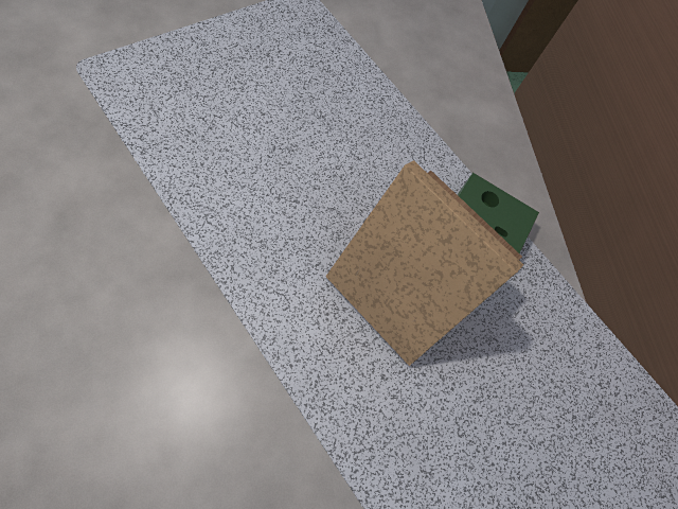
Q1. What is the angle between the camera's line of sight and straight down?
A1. approx. 28°

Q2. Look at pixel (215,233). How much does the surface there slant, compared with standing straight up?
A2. approx. 90°

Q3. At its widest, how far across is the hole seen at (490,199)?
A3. approx. 1.7 cm

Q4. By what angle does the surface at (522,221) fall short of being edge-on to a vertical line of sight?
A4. approx. 90°

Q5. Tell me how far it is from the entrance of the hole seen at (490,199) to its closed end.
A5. approx. 1.7 cm

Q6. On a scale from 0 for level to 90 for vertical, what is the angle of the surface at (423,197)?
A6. approx. 69°

